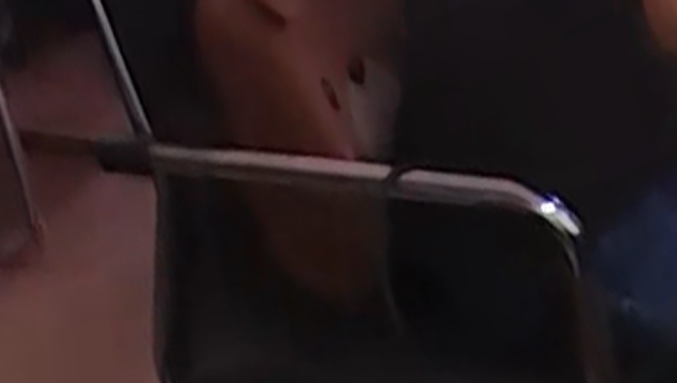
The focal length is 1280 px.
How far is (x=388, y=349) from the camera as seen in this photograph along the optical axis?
1160 mm

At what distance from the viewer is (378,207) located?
3.362 ft

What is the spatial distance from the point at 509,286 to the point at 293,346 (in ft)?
0.932

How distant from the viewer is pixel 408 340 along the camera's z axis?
119.4 centimetres

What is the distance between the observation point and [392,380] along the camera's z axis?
1063mm

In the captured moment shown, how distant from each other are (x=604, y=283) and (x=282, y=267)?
0.320 metres

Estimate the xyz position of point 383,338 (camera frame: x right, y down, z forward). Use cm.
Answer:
(4.1, 13.6, 118.2)

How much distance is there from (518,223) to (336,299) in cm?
25.7

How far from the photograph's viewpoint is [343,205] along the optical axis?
1032 mm

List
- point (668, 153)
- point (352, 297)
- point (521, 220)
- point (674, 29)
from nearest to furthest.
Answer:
point (674, 29) < point (668, 153) < point (521, 220) < point (352, 297)

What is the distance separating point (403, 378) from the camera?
1.059m

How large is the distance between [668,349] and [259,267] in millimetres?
377

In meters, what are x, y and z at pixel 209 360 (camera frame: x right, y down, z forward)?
(-0.129, 0.170, 1.308)

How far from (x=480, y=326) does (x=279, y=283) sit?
0.191 meters

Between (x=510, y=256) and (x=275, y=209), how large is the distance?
0.195 meters

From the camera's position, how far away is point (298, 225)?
107.3 centimetres

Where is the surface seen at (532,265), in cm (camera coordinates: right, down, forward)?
(15.7, 5.9, 102.9)

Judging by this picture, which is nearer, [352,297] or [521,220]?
[521,220]

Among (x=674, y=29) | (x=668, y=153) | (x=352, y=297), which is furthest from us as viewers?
(x=352, y=297)

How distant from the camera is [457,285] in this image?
1.084 meters

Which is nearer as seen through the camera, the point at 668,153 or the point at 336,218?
the point at 668,153

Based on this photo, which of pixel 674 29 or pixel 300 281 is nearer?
pixel 674 29

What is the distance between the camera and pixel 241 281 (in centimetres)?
118.9
